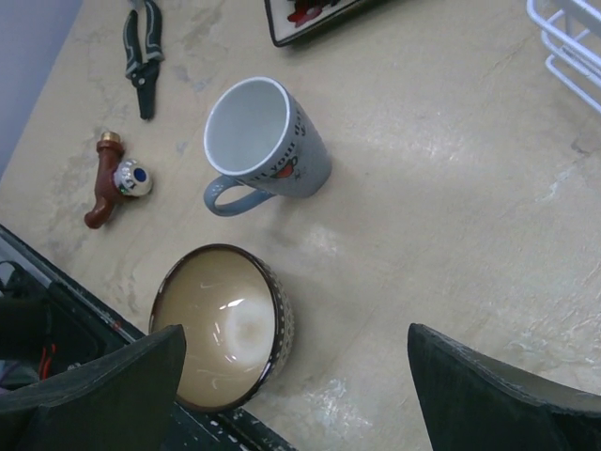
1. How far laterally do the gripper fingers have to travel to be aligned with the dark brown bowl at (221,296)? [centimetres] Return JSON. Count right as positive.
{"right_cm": -5.9}
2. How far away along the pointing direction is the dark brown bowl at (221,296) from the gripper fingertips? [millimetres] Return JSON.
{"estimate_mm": 124}
